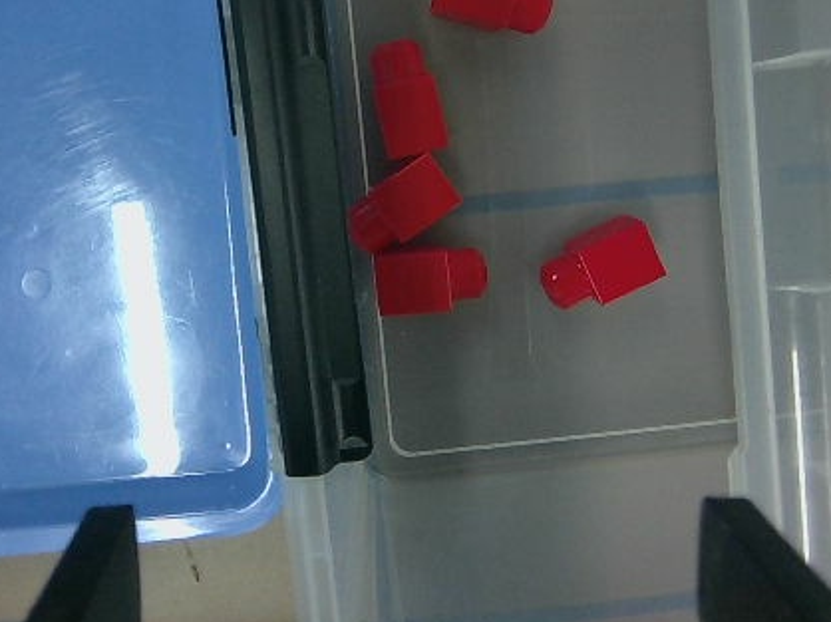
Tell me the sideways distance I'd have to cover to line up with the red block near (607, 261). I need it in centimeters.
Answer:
The sideways correction needed to align the end effector with the red block near (607, 261) is 12.1 centimeters right.
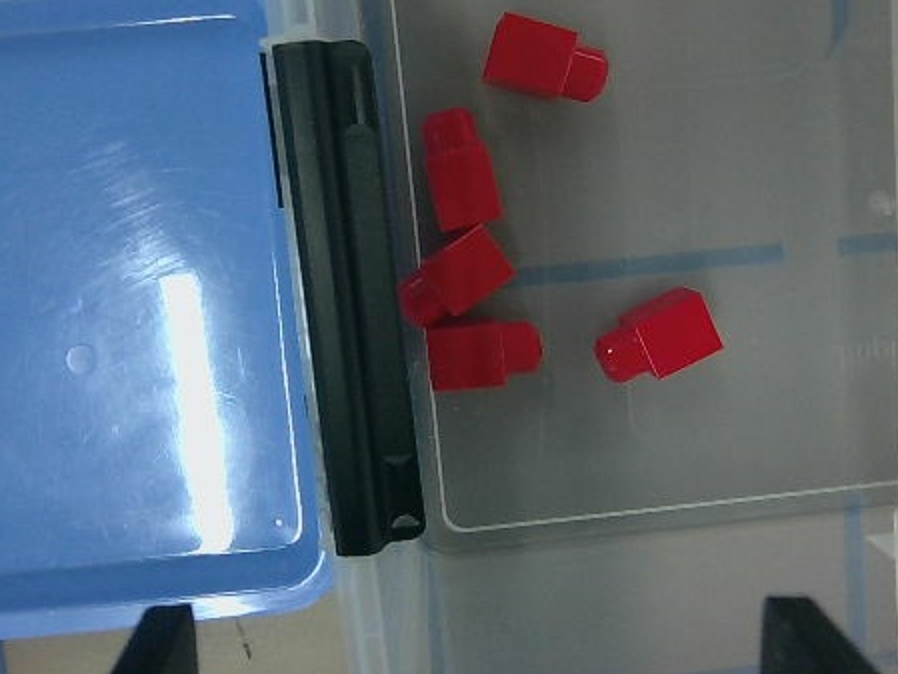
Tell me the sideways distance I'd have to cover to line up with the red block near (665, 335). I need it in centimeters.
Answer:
The sideways correction needed to align the end effector with the red block near (665, 335) is 11.7 centimeters right.
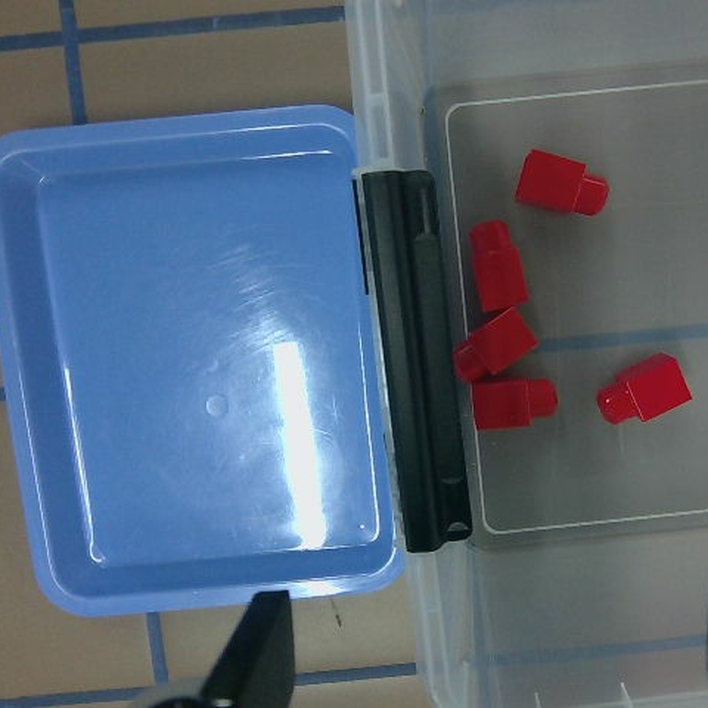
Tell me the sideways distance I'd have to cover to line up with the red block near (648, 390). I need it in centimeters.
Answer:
The sideways correction needed to align the end effector with the red block near (648, 390) is 12.3 centimeters right.
